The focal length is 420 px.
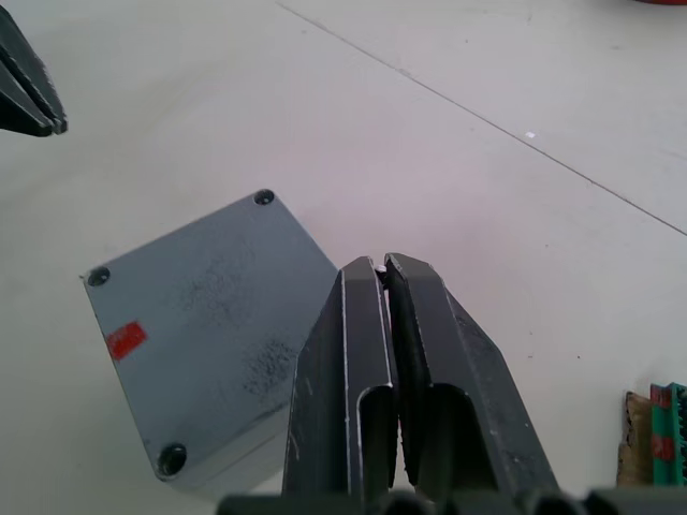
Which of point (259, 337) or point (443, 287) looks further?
point (259, 337)

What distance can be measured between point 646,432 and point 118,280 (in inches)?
7.52

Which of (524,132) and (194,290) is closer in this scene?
(194,290)

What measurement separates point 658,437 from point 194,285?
6.48 inches

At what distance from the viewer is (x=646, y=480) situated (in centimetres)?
13.9

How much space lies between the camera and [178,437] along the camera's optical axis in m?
0.106

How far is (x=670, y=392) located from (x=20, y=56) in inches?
9.76

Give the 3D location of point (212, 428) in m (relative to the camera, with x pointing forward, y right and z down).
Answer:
(0.107, -0.033, 0.045)

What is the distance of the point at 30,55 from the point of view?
137mm

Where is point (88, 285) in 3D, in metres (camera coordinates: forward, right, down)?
(0.137, -0.083, 0.011)

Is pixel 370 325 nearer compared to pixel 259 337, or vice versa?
pixel 370 325

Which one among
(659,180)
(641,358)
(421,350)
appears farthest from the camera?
(659,180)

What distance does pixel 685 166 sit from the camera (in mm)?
237

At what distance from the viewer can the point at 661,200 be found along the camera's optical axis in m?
0.221

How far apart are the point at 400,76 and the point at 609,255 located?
19.3 centimetres

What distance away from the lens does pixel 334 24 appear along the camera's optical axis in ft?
1.228

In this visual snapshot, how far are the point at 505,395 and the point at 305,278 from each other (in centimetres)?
8.3

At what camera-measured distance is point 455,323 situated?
0.069 meters

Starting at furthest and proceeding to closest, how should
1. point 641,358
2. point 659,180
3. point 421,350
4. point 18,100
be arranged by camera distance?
point 659,180, point 641,358, point 18,100, point 421,350

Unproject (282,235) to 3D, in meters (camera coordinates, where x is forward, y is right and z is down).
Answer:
(0.147, -0.021, -0.006)

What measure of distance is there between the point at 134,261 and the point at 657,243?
233 millimetres

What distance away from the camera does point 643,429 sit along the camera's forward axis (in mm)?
149

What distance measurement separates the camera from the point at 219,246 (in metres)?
0.145
